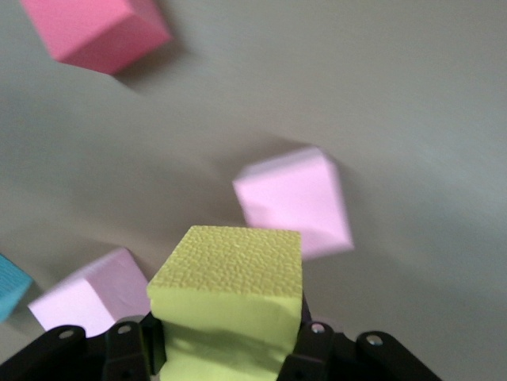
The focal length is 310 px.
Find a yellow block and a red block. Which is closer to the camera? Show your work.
Yellow block: pixel (225, 270), depth ~ 12.7 cm
Red block: pixel (98, 31), depth ~ 18.6 cm
Depths: 12.7 < 18.6
Closer to the camera: yellow block
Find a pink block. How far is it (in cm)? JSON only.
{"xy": [293, 207], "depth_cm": 19.7}
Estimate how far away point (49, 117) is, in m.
0.263
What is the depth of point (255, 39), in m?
0.232
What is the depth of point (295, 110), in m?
0.242
